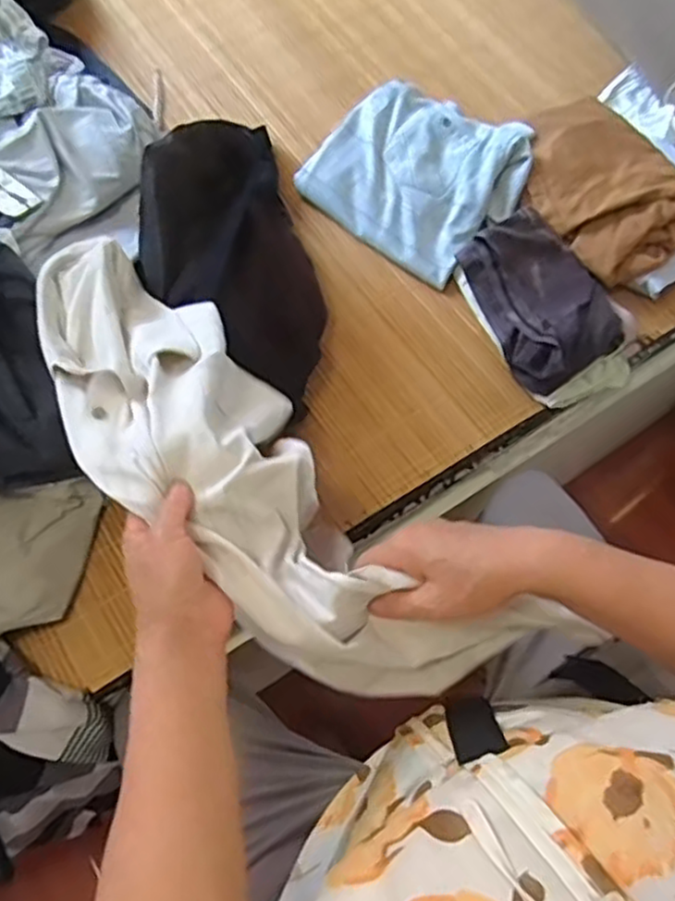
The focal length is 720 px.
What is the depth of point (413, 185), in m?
0.864
